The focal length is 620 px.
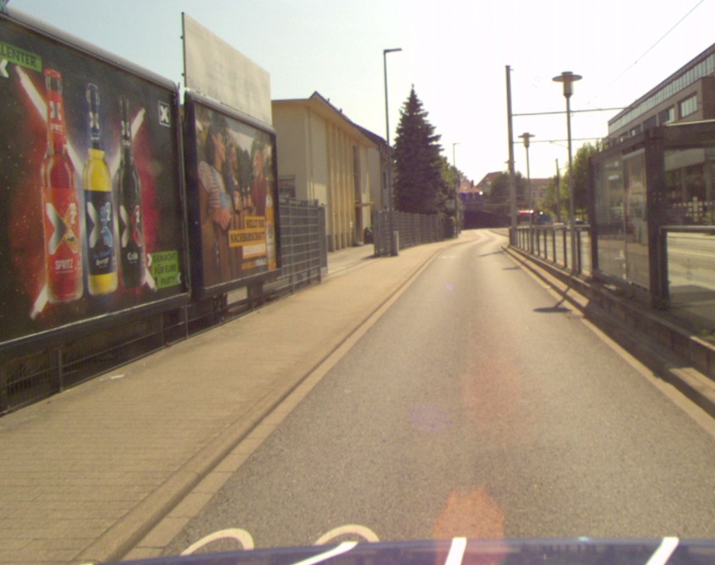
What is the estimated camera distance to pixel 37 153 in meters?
5.85

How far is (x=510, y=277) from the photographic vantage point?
1717cm

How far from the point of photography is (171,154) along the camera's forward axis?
8.12 m

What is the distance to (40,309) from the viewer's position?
5.89 m

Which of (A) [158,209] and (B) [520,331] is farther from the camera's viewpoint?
(B) [520,331]

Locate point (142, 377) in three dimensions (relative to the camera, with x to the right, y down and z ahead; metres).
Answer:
(-2.22, 0.99, 7.37)

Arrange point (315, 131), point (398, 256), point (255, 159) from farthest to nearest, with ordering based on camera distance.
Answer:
point (315, 131), point (398, 256), point (255, 159)

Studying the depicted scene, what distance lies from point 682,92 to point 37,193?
6962 centimetres

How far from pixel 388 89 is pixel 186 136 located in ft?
65.8

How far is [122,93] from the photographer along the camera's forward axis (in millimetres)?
7105

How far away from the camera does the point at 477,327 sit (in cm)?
954

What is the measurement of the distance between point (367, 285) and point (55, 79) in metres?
10.8

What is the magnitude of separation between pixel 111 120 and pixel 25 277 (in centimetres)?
208

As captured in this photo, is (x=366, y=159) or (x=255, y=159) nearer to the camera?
(x=255, y=159)

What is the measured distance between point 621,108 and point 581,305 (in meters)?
25.5

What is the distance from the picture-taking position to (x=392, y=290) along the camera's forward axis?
15.1 metres

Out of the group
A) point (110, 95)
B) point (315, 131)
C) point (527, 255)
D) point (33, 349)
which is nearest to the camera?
point (33, 349)

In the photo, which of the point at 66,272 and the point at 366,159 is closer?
the point at 66,272

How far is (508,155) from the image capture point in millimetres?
33367

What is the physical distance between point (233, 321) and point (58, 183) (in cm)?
477

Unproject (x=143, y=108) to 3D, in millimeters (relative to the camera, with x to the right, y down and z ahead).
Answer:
(-2369, -2008, 7501)

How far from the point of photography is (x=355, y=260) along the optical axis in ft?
88.9

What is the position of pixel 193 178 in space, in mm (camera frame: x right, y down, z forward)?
(-2082, -1417, 8707)
